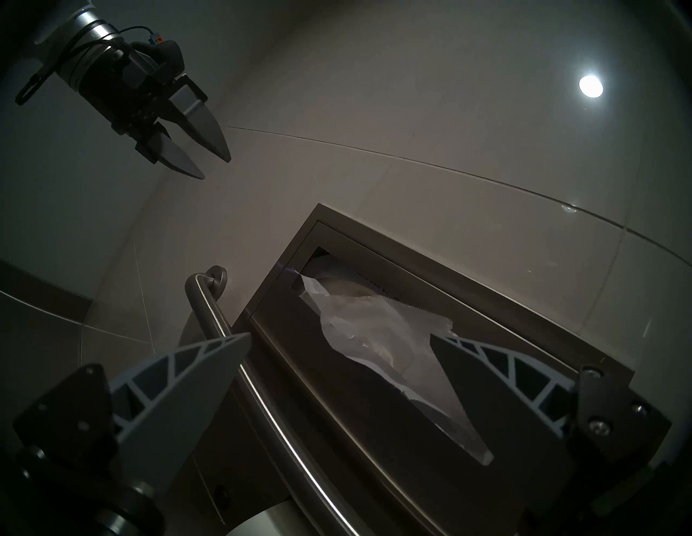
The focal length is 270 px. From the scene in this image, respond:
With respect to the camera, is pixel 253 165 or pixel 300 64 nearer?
pixel 253 165

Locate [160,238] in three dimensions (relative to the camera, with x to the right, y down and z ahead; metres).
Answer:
(-0.603, -0.093, 0.822)

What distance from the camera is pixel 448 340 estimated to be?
9.6 centimetres

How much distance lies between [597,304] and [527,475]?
230 mm

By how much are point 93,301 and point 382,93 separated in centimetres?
156.9

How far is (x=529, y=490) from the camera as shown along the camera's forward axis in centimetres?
5.1

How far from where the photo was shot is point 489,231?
0.276 m

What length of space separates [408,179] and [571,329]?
0.263 m

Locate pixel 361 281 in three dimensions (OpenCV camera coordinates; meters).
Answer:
(0.026, 0.021, 0.346)

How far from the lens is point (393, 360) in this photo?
0.876ft

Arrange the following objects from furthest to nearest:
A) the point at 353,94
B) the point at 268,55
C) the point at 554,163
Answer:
the point at 268,55 > the point at 353,94 > the point at 554,163

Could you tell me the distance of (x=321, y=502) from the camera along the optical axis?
0.192 meters

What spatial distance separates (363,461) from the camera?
247mm

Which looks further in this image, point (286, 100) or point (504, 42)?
point (286, 100)

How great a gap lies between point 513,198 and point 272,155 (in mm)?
521

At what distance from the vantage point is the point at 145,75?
0.200 meters

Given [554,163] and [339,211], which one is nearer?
[554,163]

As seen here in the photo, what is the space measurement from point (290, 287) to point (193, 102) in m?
0.263

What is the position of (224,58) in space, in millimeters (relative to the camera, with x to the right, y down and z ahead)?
(-526, -933, 1030)

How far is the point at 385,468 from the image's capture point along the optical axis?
234 millimetres

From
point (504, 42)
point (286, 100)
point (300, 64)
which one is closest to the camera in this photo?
point (504, 42)

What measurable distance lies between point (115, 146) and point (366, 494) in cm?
144.9

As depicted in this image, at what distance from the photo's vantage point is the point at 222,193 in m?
0.674
